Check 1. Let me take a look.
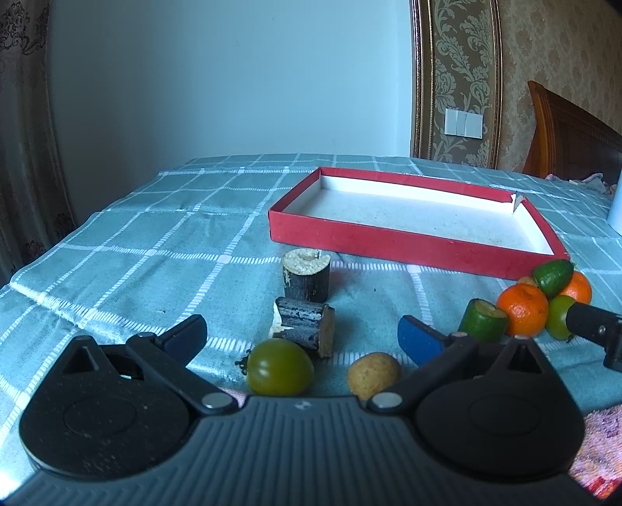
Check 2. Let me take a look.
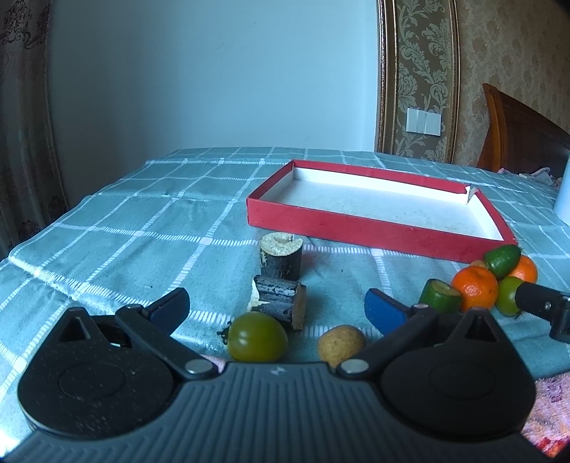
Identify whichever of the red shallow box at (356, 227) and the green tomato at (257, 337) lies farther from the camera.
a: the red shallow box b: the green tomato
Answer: a
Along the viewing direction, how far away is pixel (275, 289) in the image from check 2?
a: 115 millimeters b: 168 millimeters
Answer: b
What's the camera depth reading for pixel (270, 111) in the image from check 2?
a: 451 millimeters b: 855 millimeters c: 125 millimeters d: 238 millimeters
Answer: b
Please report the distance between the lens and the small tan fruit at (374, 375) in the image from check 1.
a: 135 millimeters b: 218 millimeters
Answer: a
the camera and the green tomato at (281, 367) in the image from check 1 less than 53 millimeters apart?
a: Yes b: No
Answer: b
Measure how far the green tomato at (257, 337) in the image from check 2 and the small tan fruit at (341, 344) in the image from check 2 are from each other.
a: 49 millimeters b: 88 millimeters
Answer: a
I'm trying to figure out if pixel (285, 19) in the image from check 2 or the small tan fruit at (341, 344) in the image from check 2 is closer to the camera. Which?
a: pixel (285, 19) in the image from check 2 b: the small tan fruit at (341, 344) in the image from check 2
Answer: b
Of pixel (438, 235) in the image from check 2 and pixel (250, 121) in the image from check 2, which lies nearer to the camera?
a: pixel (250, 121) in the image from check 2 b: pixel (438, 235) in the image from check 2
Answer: b
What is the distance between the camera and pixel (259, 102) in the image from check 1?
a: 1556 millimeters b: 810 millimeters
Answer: b
